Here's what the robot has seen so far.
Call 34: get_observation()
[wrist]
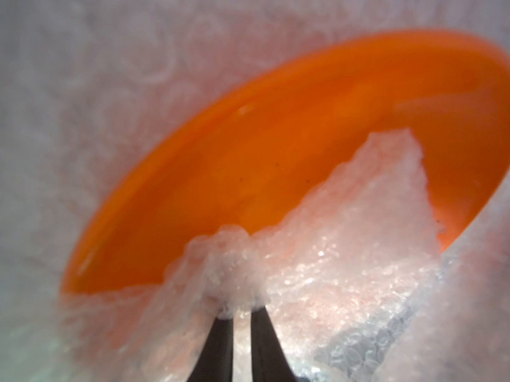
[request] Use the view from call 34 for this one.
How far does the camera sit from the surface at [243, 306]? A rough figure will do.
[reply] 9 centimetres
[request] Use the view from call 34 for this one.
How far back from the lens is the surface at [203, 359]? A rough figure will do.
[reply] 6 centimetres
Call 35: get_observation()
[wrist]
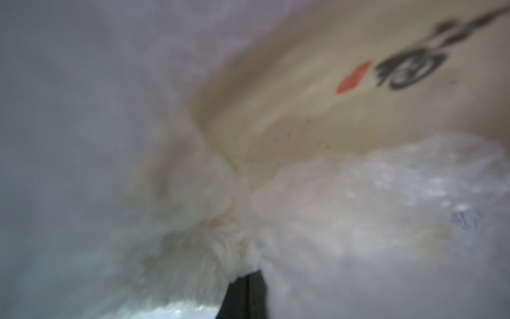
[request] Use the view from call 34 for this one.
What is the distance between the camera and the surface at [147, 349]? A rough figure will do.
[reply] 9 centimetres
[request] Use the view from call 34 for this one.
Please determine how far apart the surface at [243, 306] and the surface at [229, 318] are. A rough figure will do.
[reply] 1 centimetre
